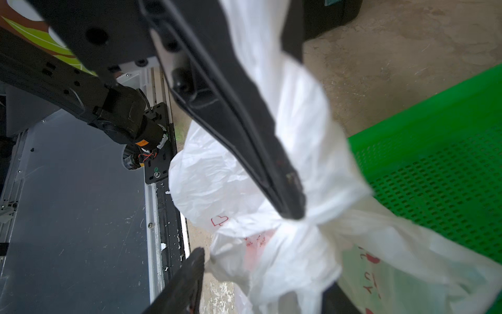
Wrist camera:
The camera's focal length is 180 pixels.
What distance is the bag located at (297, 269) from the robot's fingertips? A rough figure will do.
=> 4 centimetres
